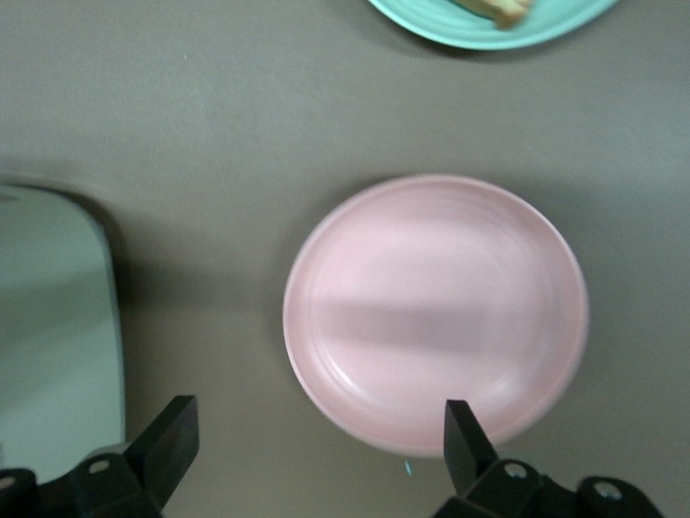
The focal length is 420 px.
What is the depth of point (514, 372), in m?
0.301
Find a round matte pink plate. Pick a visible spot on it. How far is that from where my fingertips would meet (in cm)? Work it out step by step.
Where the fingertips would meet: pixel (322, 421), depth: about 16.4 cm
Round matte pink plate: pixel (435, 290), depth: about 29.2 cm
Ahead = object depth - fingertip depth = 29.2 - 16.4 = 12.8 cm
Right of the fingertips: about 7.1 cm
Down from the fingertips: about -4.3 cm
Distance = sqrt(ahead^2 + right^2 + down^2) = sqrt(12.8^2 + 7.1^2 + (-4.3)^2) = 15.3 cm
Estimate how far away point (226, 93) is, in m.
0.266
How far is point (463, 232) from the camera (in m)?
0.279
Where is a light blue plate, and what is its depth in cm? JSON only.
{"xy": [439, 21], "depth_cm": 23.6}
